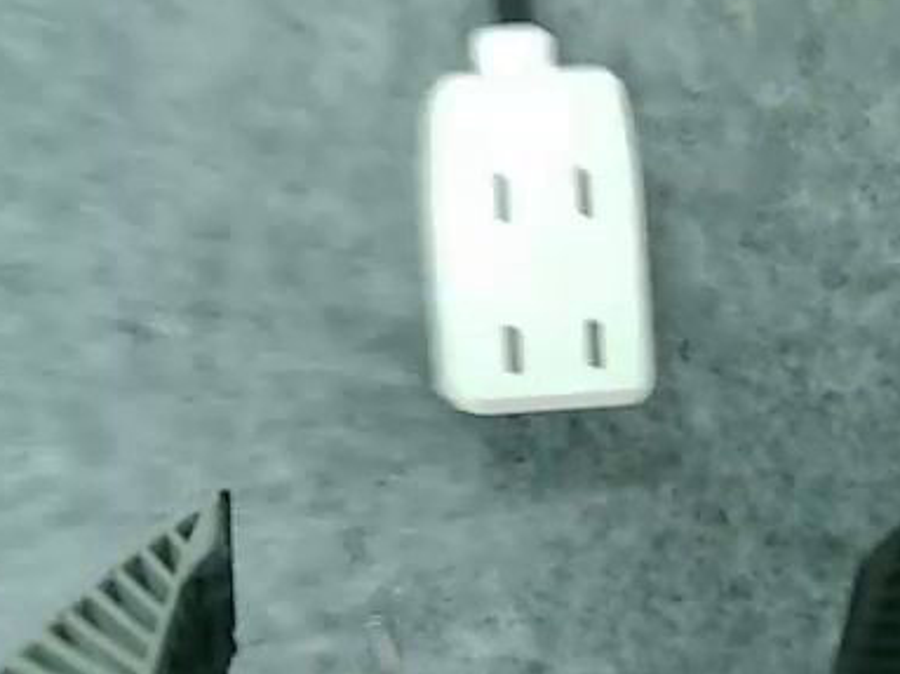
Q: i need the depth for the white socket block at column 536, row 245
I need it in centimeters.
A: It's about 15.3 centimeters away.
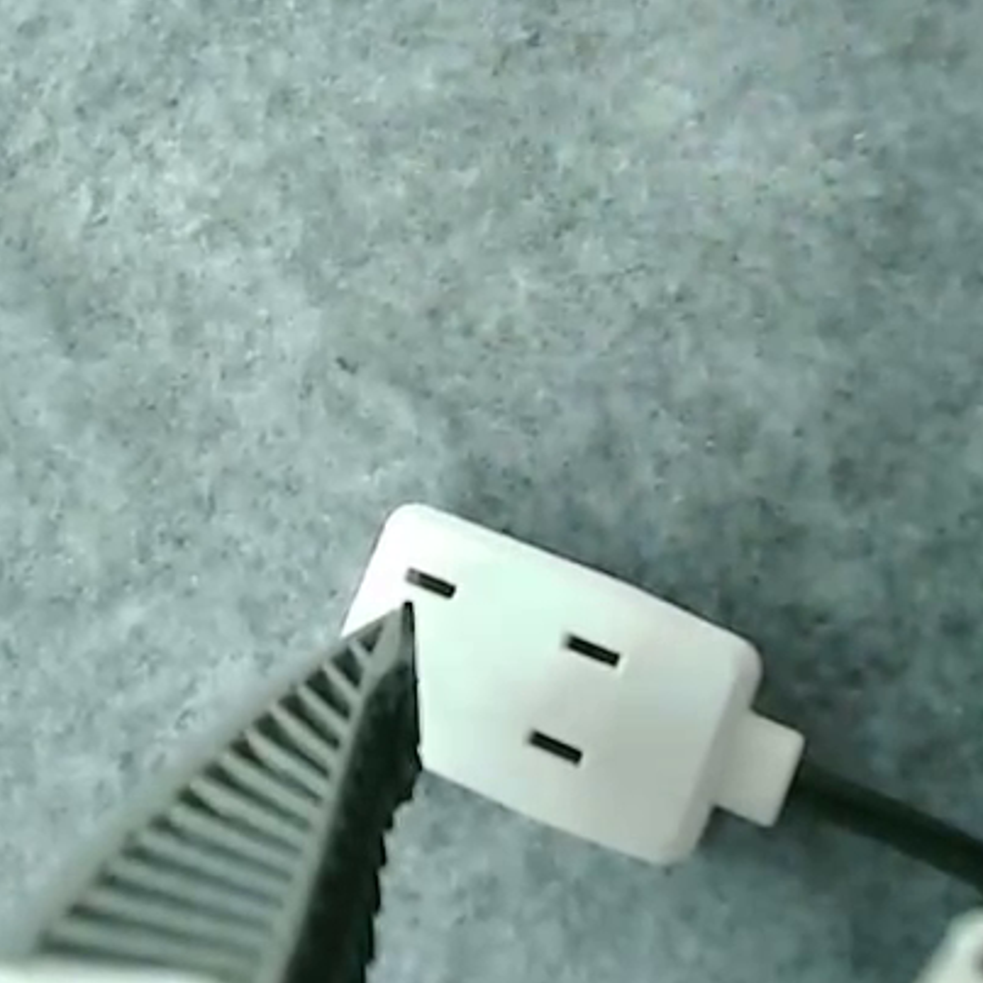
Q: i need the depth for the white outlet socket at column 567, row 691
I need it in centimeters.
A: It's about 12.9 centimeters away.
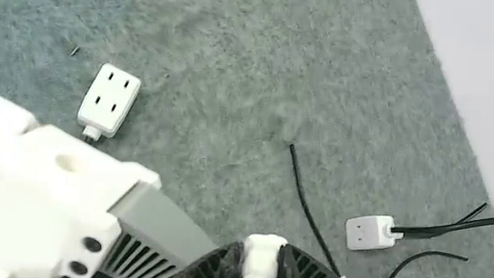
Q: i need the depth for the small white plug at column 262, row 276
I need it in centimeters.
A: It's about 11.9 centimeters away.
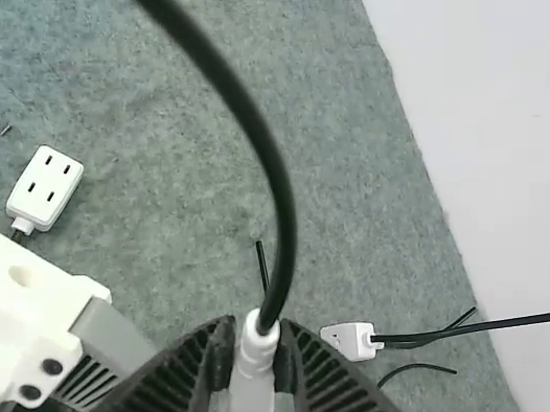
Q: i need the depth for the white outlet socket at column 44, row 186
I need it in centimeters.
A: It's about 30.1 centimeters away.
